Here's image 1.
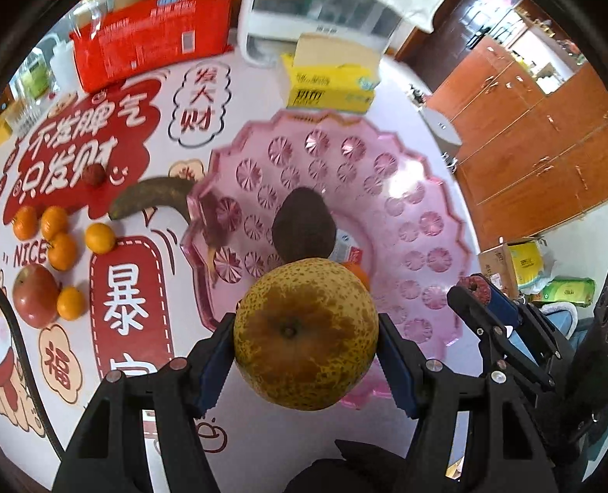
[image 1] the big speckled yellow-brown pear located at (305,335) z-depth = 0.09 m
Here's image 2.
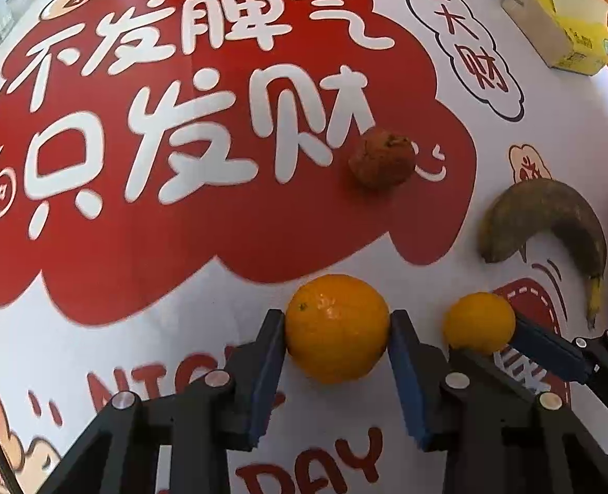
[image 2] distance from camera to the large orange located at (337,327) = 0.10 m
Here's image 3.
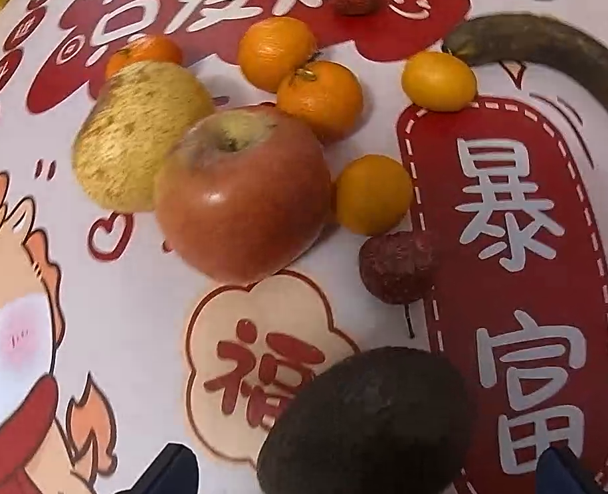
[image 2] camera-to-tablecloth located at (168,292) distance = 0.13 m
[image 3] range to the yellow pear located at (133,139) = 0.15 m
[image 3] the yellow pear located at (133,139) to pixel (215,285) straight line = 0.07 m
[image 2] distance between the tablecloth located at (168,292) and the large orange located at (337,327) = 0.08 m
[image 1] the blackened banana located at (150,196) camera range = 0.19 m
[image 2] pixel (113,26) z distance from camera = 0.16 m
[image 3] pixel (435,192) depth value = 0.18 m
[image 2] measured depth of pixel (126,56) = 0.15 m
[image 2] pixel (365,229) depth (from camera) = 0.15 m
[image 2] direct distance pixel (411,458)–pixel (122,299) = 0.16 m
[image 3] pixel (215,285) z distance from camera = 0.18 m
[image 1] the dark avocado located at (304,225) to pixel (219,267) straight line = 0.07 m
